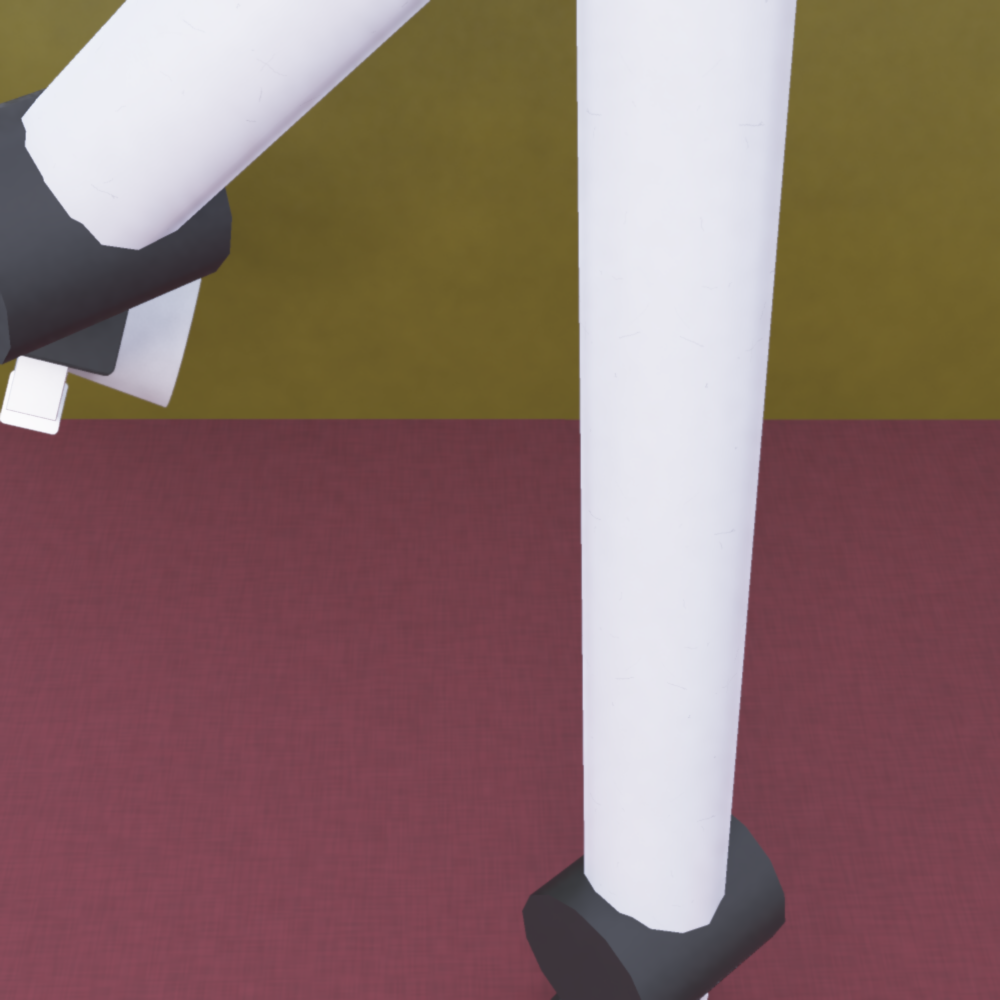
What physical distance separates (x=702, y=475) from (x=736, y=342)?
1.50 inches

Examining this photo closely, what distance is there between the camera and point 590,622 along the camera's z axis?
0.447m

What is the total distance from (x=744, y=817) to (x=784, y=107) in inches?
18.24

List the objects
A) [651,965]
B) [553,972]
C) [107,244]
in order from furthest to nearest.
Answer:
[553,972]
[651,965]
[107,244]

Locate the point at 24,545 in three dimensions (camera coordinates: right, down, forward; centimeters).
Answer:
(-26.1, 2.5, 86.2)

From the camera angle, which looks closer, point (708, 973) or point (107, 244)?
point (107, 244)

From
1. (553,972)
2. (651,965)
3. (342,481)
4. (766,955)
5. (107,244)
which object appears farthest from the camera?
(342,481)

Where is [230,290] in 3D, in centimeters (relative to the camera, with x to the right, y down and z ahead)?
(-15.1, -11.7, 88.1)

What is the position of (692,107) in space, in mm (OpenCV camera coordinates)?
(41, -83, 333)

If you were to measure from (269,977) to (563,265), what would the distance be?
0.414 meters

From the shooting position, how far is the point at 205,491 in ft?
2.945

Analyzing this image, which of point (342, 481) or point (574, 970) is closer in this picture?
point (574, 970)

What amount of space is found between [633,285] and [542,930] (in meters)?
0.266

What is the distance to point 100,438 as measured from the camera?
929 mm

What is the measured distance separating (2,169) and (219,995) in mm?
405

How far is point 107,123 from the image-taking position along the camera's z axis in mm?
376

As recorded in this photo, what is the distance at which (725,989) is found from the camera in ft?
2.219

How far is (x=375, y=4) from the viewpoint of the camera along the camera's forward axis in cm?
34.4

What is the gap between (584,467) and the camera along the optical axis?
41.7 cm

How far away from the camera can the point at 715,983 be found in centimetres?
53.3

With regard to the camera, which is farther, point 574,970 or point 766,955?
point 766,955

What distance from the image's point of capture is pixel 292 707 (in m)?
0.784

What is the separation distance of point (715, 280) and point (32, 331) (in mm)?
175
